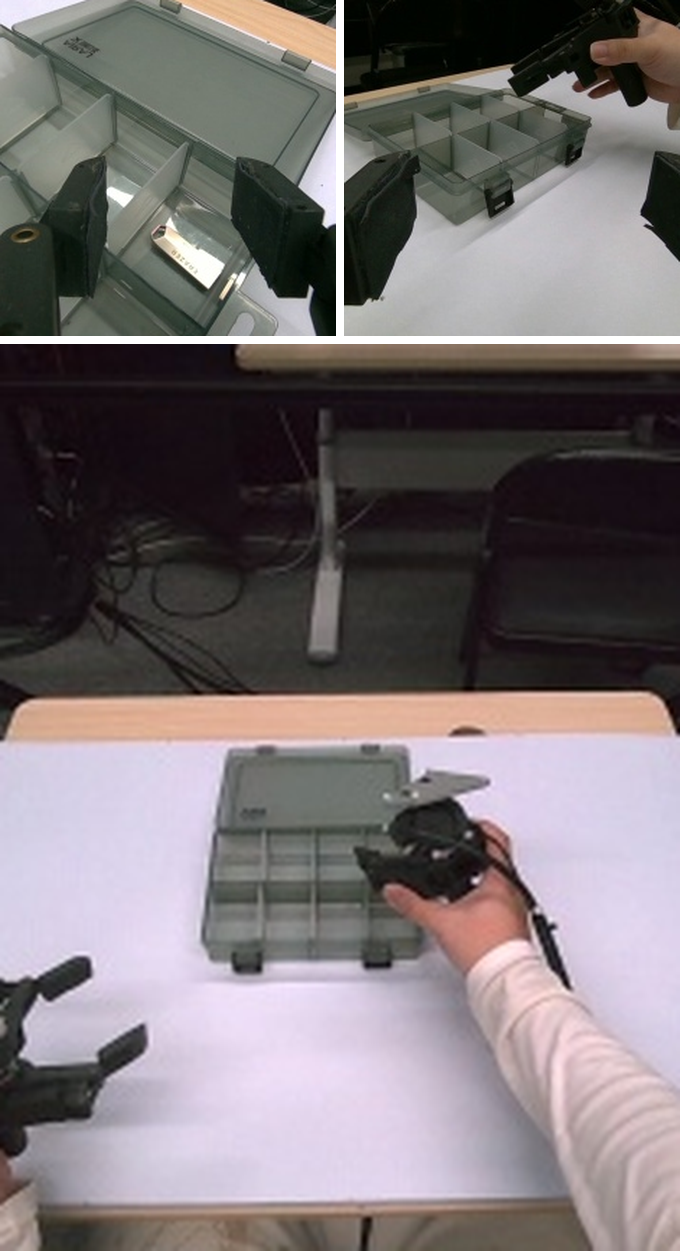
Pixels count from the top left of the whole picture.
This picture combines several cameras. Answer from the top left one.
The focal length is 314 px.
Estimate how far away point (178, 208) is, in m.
0.170
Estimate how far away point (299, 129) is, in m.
0.201
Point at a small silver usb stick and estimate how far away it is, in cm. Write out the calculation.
Position in the image: (192, 258)
Opposite edges: (157, 227), (217, 277)
Size in pixels = sqrt((217 - 157)^2 + (277 - 227)^2) = 78 px
Physical size: about 3.7 cm
Distance = focal length * physical size / size in pixels = 314 * 3.7 / 78 = 14.9 cm
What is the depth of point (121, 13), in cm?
26.5
